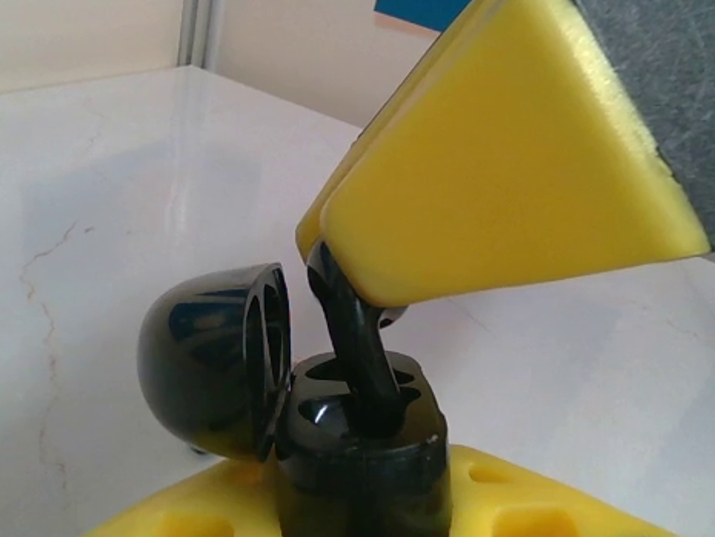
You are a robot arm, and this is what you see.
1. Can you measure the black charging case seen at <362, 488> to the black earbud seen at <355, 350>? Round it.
approx. 2 cm
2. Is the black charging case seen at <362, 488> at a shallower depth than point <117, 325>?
yes
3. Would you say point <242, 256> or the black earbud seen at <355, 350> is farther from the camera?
point <242, 256>
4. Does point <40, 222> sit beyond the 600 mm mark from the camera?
no
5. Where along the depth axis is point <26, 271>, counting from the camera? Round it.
approx. 34 cm
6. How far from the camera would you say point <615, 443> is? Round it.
approx. 34 cm
